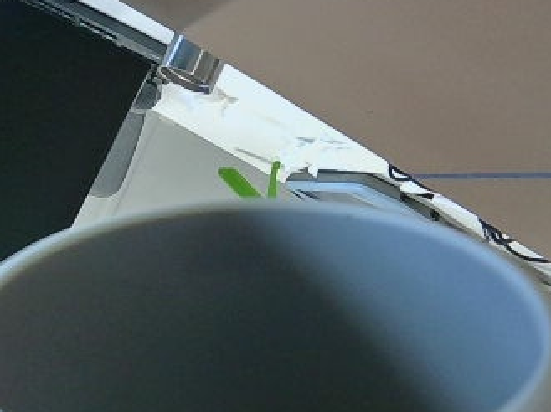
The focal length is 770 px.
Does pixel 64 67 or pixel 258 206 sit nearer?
pixel 258 206

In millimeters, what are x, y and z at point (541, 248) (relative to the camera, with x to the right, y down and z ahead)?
(284, 46, 871)

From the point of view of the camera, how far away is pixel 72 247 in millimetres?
131

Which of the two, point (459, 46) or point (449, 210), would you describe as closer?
point (459, 46)

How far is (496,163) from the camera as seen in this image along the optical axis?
0.682 meters

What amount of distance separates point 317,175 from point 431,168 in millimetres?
544

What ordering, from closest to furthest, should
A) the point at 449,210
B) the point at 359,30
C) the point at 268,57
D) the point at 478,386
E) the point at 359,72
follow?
the point at 478,386
the point at 359,30
the point at 359,72
the point at 268,57
the point at 449,210

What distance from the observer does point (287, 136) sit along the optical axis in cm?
120.8

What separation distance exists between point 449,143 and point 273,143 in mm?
610

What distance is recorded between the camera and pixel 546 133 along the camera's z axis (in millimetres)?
584

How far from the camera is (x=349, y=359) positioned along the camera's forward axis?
151 millimetres

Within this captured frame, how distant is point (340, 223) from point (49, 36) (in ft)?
1.948

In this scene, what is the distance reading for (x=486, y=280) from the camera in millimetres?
137

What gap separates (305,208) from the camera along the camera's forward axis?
143mm

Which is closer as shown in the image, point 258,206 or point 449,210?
point 258,206

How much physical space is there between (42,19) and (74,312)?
0.601 metres

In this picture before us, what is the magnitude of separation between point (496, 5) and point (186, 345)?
358 mm

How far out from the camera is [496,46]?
49.1 centimetres

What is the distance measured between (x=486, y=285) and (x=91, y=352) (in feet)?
0.229

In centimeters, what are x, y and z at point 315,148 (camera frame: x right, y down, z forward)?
(6.1, -8.9, 120.4)

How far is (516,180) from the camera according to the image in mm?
700

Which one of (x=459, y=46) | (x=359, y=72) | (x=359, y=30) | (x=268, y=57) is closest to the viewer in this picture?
(x=459, y=46)

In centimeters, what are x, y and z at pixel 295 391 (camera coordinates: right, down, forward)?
(0.4, 3.7, 15.5)
